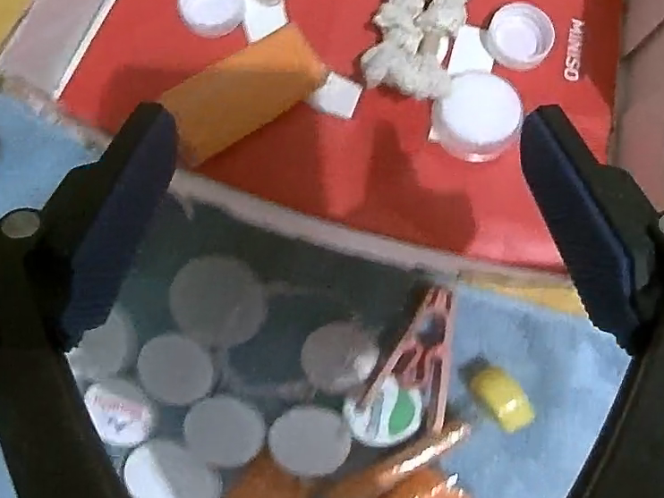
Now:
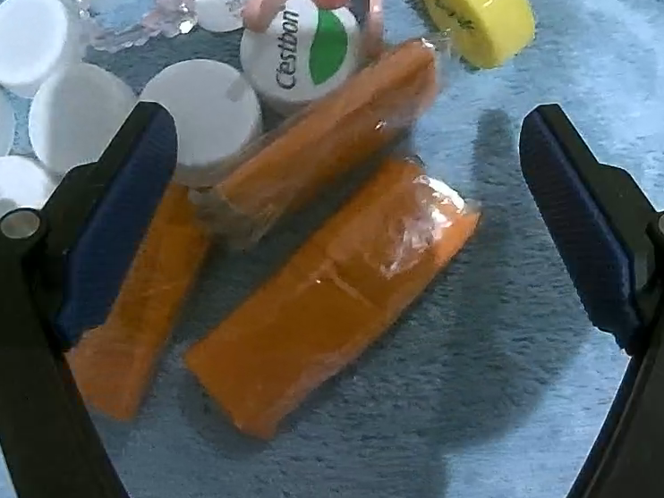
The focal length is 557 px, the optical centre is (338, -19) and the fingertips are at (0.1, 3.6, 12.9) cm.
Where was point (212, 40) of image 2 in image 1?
[325, 398]
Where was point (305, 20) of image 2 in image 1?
[389, 394]
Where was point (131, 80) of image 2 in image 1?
[264, 414]
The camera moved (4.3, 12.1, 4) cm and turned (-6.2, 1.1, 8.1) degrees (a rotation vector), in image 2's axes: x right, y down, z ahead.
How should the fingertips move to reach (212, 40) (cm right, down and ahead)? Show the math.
Same point in image 1: (325, 398)
Lens distortion: too large to triangulate
Depth ≈ 14.9 cm
Right of the camera = (x - centre x) * depth / focal length = (212 - 338) * 14.9 / 557 = -3.4 cm
Down from the camera = (y - centre y) * depth / focal length = (40 - (-19)) * 14.9 / 557 = 1.6 cm
From the fingertips = (right, down, depth) - fingertips = (-3.4, 1.6, 14.9) - (0.1, 3.6, 12.9) = (-3.5, -2.0, 2.0) cm
Between the fingers? no
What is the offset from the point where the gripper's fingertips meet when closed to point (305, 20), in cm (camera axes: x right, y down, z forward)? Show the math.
Same point in image 1: (389, 394)
Lens distortion: too large to triangulate
Depth ≈ 13.8 cm
Right of the camera = (x - centre x) * depth / focal length = (305 - 338) * 13.8 / 557 = -0.8 cm
Down from the camera = (y - centre y) * depth / focal length = (20 - (-19)) * 13.8 / 557 = 1.0 cm
From the fingertips = (right, down, depth) - fingertips = (-0.8, 1.0, 13.8) - (0.1, 3.6, 12.9) = (-0.9, -2.6, 0.9) cm
Between the fingers? no
